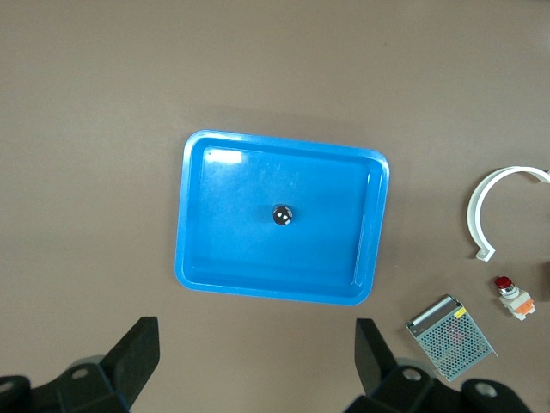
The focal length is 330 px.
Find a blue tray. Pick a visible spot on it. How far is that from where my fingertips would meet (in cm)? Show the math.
Where the fingertips would meet: at (256, 336), depth ≈ 16.4 cm
Blue tray: at (193, 224), depth ≈ 56.3 cm
Forward = object depth - fingertip depth = 56.3 - 16.4 = 39.9 cm
Right of the fingertips ≈ -13.2 cm
Down from the fingertips ≈ -3.9 cm
Total distance = sqrt(forward^2 + right^2 + down^2) = sqrt(39.9^2 + (-13.2)^2 + (-3.9)^2) = 42.2 cm
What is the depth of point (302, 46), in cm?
54.4
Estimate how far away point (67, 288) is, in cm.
57.7
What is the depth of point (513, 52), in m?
0.56
